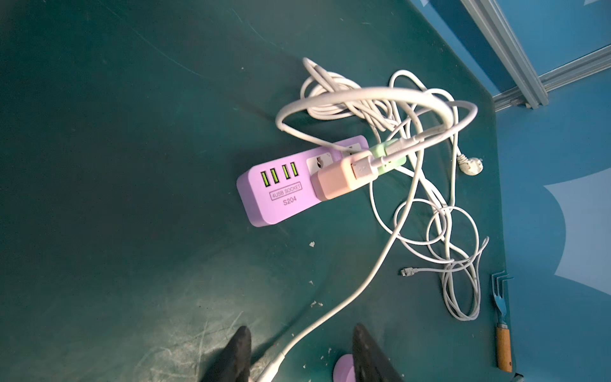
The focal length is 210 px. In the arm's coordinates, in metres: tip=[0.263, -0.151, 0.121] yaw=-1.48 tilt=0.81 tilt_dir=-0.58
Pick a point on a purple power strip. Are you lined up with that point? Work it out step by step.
Purple power strip: pixel (274, 186)
Spot straight below the gripper: (232, 285)
Error right in the image ≈ 0.023 m
Error up in the image ≈ 0.078 m
Image right, in the arm's axes = (cos(yaw), sin(yaw)) = (cos(-1.48), sin(-1.48)) = (0.091, -0.996)
Image up, in the arm's axes = (-sin(yaw), cos(yaw)) = (0.996, 0.091)
Move = error right · image right + error up · image up = 0.023 · (0.091, -0.996) + 0.078 · (0.996, 0.091) = (0.080, -0.016) m
Goal = tip + move = (0.263, -0.151) + (0.080, -0.016) = (0.343, -0.167) m
Length of the move = √(0.080² + (-0.016)²) = 0.082 m
Lined up (within 0.02 m)? 0.082 ≥ 0.02, so no
